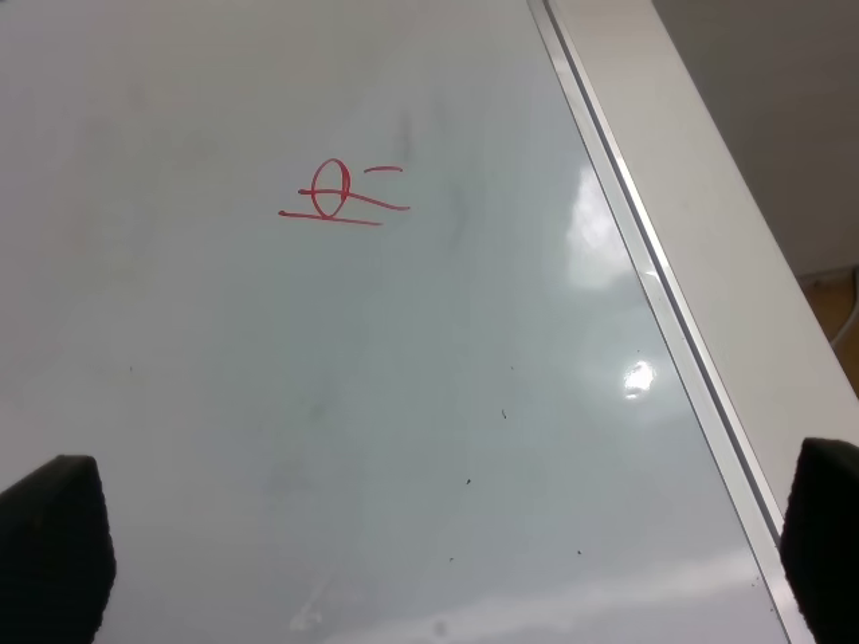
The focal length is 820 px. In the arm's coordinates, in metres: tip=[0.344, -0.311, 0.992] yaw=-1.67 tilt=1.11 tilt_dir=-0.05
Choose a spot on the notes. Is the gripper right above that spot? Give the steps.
Notes: at (340, 196)
Spot straight below the gripper: below the picture
Offset right in the picture: about -0.064 m
Offset up in the picture: about 0.319 m
Picture right, in the arm's axes = (cos(yaw), sin(yaw)) = (cos(-1.67), sin(-1.67)) = (-0.099, -0.995)
Picture up, in the arm's axes = (-sin(yaw), cos(yaw)) = (0.995, -0.099)
Move = offset right * picture right + offset up * picture up = -0.064 * (-0.099, -0.995) + 0.319 * (0.995, -0.099) = (0.324, 0.032) m
New position = tip + move = (0.344, -0.311) + (0.324, 0.032) = (0.668, -0.279) m
Length of the move = sqrt(0.324^2 + 0.032^2) = 0.326 m
Lined up (within 0.02 m)? 0.326 >= 0.02, so no
